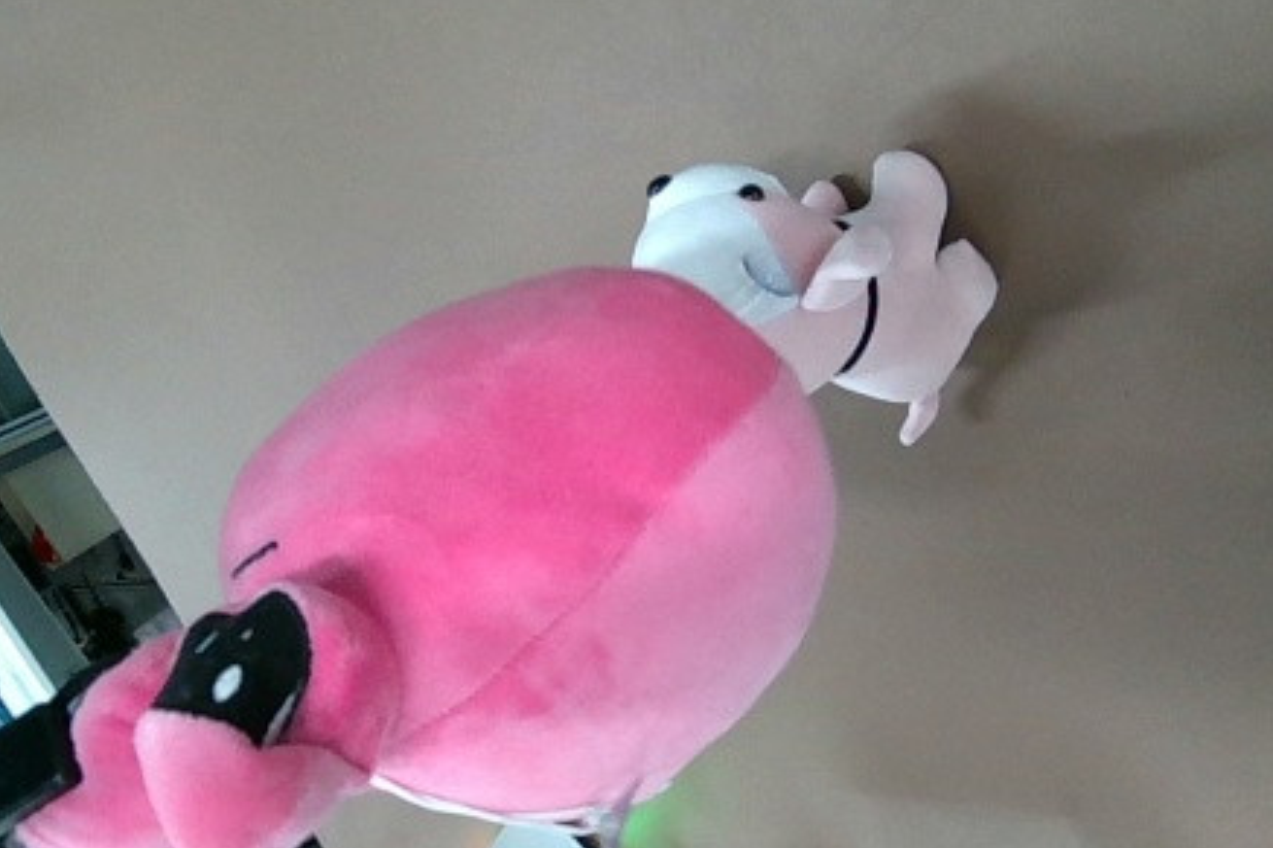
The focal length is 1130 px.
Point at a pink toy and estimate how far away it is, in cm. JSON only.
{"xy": [528, 552], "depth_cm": 27.9}
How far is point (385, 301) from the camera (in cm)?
90.8
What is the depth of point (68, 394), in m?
1.454
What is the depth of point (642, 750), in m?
0.308
